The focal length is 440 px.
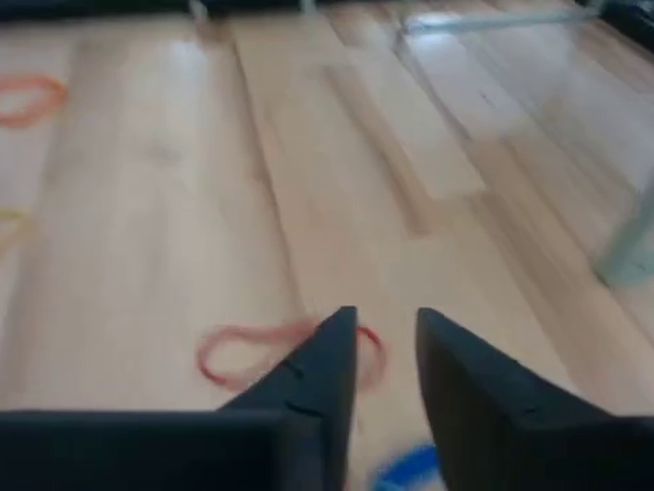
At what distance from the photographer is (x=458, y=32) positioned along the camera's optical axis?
43.1cm

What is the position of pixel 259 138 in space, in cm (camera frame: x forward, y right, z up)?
(31.3, -4.6, 7.5)

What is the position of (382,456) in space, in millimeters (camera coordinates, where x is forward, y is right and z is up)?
(175, 22, -85)

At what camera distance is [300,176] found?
28.6cm

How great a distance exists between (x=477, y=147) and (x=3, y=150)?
0.320m

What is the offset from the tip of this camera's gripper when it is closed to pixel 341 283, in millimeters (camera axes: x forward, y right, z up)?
(123, -9, 0)

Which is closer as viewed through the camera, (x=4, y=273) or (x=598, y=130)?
(x=4, y=273)

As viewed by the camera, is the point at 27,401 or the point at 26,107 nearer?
the point at 27,401

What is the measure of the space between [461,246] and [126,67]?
0.312 m

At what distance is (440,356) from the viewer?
0.084 m

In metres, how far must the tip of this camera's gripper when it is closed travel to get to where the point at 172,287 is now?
0.155

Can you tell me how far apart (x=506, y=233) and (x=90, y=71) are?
0.347 meters

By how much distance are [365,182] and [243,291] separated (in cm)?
10.8

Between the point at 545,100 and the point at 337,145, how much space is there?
0.183 meters

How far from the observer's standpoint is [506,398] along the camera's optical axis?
0.200 ft

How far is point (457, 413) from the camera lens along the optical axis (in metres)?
0.076

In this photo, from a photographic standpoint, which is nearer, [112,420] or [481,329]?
[112,420]

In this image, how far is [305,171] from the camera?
290 millimetres

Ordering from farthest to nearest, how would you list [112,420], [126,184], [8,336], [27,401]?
[126,184] → [8,336] → [27,401] → [112,420]

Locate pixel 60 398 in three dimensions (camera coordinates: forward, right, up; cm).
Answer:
(19.3, -11.3, -6.5)

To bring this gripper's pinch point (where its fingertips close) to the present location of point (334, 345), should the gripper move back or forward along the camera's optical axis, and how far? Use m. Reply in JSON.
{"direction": "back", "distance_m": 0.027}

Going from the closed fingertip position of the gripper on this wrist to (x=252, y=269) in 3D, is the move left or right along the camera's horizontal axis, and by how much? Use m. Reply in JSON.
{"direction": "left", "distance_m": 0.056}

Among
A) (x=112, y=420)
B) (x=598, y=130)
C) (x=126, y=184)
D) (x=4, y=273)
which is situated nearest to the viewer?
(x=112, y=420)

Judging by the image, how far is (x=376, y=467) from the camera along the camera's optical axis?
172mm

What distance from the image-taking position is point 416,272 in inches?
9.28

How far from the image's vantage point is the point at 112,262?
24.1 centimetres

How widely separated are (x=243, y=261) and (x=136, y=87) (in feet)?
0.664
